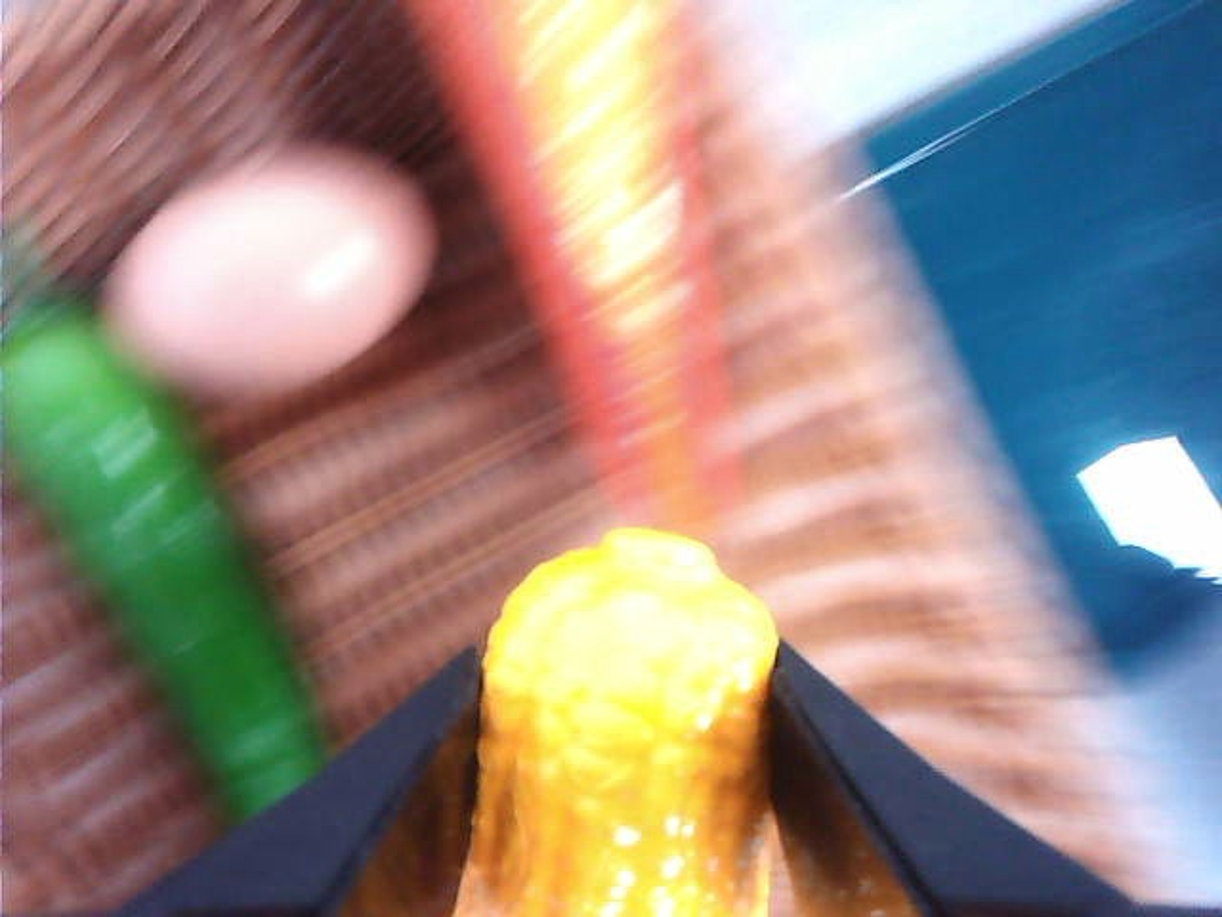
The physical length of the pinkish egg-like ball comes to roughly 0.074 metres.
